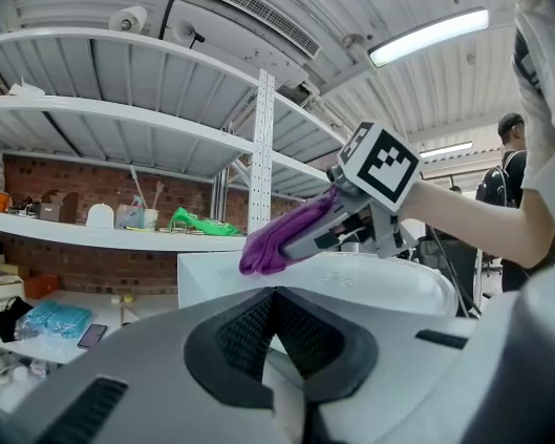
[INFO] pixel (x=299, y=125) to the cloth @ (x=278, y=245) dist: 46.4 inches
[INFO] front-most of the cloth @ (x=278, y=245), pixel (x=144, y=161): The cloth @ (x=278, y=245)
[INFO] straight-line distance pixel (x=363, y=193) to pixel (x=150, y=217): 33.2 inches
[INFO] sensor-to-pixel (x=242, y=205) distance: 53.6 inches
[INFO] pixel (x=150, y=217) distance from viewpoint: 24.9 inches
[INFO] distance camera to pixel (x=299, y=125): 42.6 inches
